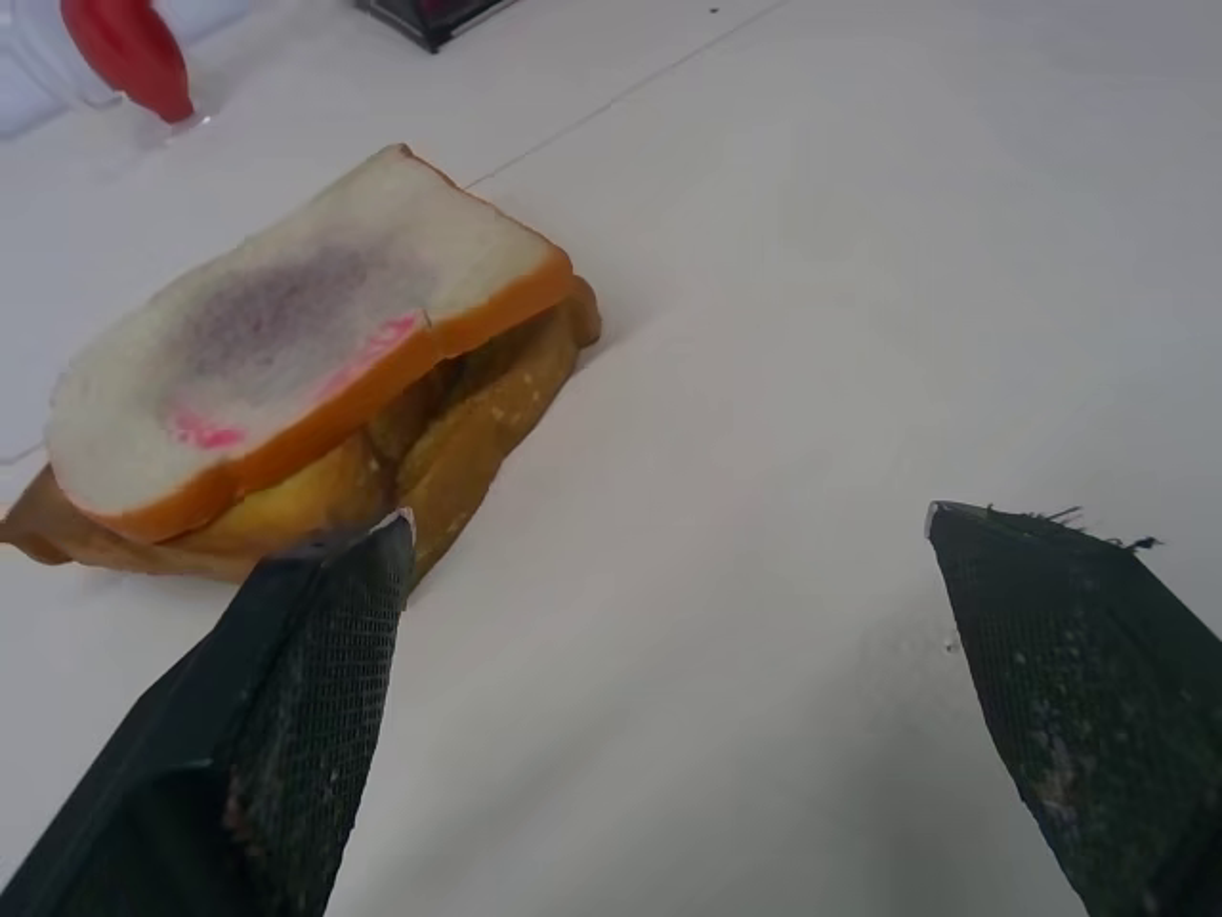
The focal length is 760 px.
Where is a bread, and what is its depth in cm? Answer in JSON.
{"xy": [249, 371], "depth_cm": 19.1}
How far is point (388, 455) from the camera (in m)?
0.195
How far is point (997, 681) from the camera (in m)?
0.085
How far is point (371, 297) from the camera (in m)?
0.198
